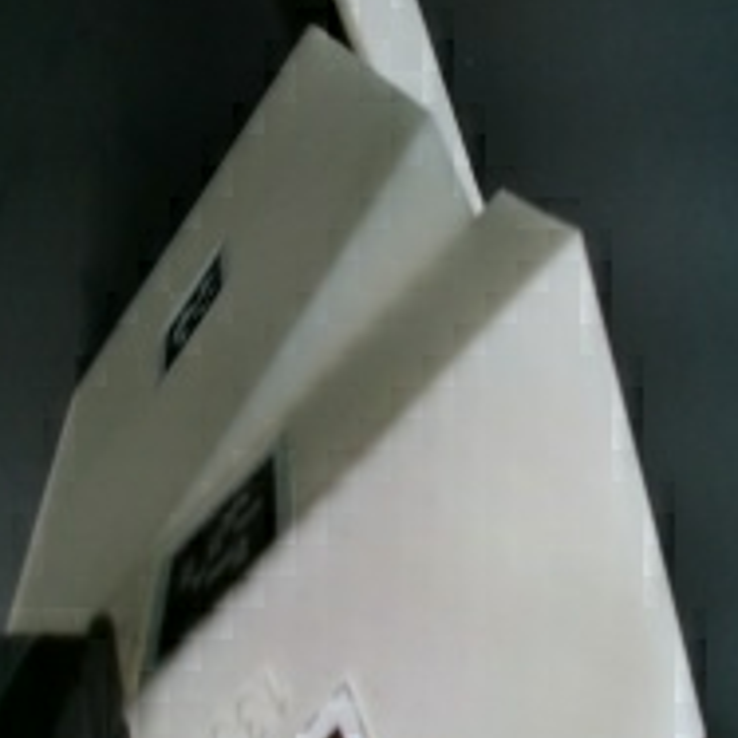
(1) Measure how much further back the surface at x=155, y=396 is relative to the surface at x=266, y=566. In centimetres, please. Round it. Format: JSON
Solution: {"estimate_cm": 7}
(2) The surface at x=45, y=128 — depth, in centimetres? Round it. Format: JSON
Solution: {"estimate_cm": 22}
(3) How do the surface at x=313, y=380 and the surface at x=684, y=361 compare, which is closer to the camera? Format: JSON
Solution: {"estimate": "surface at x=313, y=380"}
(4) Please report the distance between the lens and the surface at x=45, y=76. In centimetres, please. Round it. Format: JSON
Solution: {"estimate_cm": 22}
